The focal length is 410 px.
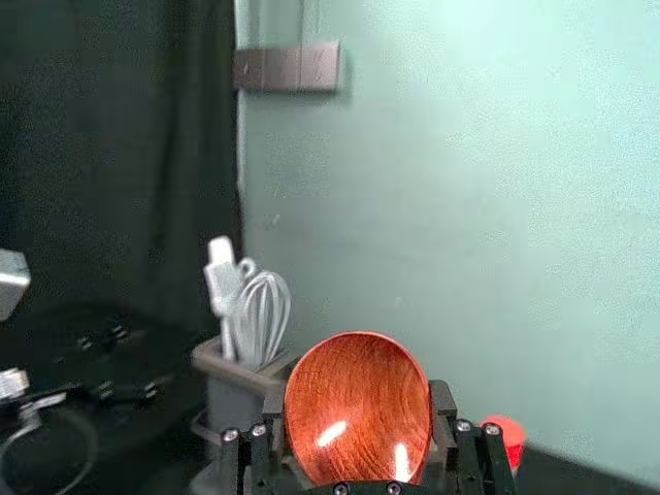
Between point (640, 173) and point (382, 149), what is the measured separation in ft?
1.475

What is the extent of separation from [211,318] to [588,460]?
877 mm

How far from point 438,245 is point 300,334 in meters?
0.416

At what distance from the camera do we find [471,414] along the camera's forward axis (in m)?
0.869

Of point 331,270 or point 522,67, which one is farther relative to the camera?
point 331,270

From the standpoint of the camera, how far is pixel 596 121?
2.213 ft

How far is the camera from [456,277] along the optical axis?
0.828 meters

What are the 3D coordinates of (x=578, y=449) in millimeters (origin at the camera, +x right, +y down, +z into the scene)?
(488, 394, 789)

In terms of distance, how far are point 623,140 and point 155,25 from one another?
0.885 m

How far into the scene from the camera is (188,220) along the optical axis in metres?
0.954

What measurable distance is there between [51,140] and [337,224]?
57.2 centimetres

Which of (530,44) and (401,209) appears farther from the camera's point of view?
(401,209)

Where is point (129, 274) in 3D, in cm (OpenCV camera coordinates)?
(-44.3, 5.8, 89.6)

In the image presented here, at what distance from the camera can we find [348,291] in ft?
3.086

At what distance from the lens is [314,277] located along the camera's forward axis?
3.192 feet

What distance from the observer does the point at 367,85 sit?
827 mm

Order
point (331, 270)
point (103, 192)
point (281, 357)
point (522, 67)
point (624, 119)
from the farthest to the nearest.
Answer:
point (331, 270) > point (103, 192) > point (522, 67) > point (624, 119) > point (281, 357)

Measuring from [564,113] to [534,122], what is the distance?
0.047 m

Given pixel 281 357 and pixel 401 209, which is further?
pixel 401 209

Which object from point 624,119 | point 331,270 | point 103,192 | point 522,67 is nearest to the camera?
point 624,119

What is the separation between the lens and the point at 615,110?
0.661 meters

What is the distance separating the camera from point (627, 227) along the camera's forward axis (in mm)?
687

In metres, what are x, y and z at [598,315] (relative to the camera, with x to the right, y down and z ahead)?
(0.489, 0.121, 0.731)
